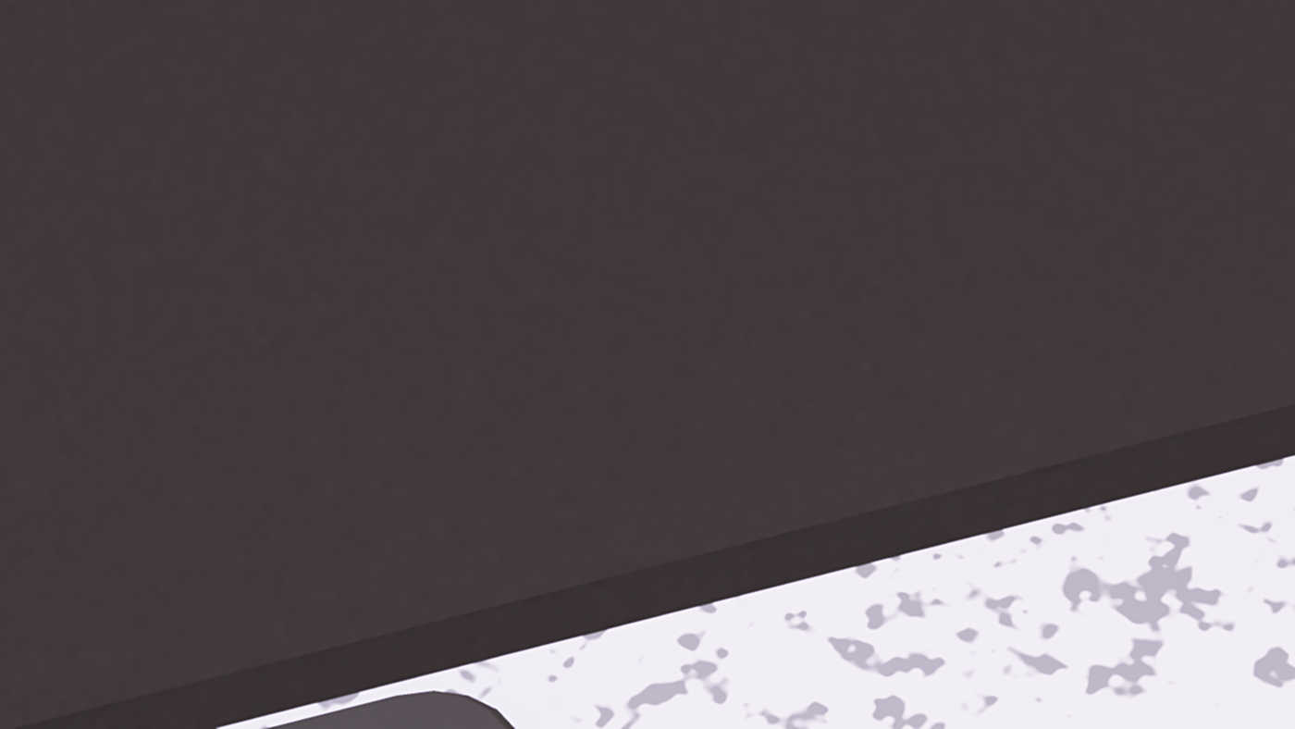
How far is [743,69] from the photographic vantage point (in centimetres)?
23.2

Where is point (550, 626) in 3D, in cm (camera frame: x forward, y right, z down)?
(28.8, -1.4, 3.7)

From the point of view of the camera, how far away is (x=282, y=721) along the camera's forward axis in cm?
43.6

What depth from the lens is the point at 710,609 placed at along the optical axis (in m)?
0.44

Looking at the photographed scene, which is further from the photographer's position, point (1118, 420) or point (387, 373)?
point (1118, 420)

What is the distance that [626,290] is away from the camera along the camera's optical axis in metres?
0.25

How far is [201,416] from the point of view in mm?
252

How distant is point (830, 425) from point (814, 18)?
6.3cm

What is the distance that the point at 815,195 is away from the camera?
0.806ft

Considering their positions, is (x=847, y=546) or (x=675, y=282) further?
(x=847, y=546)

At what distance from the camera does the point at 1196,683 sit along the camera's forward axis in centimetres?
39.9

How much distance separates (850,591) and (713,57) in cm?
22.2

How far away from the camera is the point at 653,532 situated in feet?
0.91

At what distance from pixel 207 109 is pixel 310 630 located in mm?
85

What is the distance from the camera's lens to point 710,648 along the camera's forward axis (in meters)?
0.43

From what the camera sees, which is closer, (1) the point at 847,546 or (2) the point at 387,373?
(2) the point at 387,373

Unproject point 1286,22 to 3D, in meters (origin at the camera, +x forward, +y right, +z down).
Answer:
(0.241, 0.076, -0.041)

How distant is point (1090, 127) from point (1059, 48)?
0.042ft

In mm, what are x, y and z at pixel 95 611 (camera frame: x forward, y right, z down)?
(271, -74, 33)

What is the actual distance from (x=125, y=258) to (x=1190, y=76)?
0.421 feet

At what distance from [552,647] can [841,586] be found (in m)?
0.06
